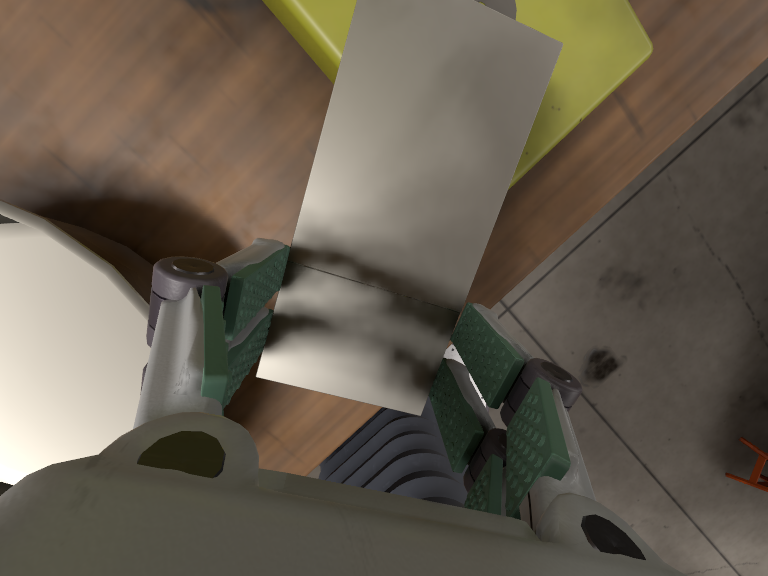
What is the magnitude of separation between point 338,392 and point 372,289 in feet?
0.168

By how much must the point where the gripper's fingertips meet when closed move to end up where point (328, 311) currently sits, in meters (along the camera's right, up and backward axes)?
(-0.016, 0.011, -0.006)

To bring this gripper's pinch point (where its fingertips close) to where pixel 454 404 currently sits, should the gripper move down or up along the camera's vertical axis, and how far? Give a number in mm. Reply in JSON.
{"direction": "down", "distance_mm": 26}

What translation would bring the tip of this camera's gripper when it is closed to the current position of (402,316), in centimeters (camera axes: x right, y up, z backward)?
(1.6, 0.8, -1.0)

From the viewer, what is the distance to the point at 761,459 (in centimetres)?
137.5

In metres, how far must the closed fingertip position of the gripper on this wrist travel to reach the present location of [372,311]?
0.014

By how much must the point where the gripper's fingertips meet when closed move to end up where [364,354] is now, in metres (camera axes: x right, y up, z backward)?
(-0.001, -0.009, -0.012)

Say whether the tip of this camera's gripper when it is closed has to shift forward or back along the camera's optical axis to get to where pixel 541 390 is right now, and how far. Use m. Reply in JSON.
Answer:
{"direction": "back", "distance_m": 0.047}

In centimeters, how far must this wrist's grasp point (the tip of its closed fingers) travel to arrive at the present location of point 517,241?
15.4

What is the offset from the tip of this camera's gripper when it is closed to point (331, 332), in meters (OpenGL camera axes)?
(-0.015, 0.001, -0.008)

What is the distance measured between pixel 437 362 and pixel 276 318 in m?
0.076

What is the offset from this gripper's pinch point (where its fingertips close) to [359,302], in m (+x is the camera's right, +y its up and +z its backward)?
(-0.003, 0.014, -0.007)

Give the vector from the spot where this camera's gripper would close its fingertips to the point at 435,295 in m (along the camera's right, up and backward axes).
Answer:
(0.031, 0.018, -0.009)

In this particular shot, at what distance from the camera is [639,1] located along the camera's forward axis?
19.8cm

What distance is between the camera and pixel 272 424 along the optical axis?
0.771 ft

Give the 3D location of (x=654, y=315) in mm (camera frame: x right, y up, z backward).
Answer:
(1119, -114, -1261)

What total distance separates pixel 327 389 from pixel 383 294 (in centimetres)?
5.2

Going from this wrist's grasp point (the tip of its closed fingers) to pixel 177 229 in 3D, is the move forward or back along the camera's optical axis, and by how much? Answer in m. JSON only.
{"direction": "forward", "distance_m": 0.072}

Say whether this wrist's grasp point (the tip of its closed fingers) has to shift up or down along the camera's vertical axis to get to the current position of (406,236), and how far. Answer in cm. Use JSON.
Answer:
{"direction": "up", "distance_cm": 4.3}

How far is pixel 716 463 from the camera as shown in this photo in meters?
1.464
